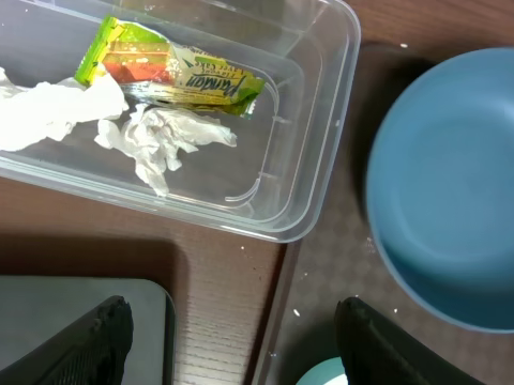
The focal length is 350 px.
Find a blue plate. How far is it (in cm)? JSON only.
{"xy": [469, 181], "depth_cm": 29.8}
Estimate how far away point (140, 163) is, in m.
0.219
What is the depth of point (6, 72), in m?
0.261
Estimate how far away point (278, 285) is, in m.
0.279
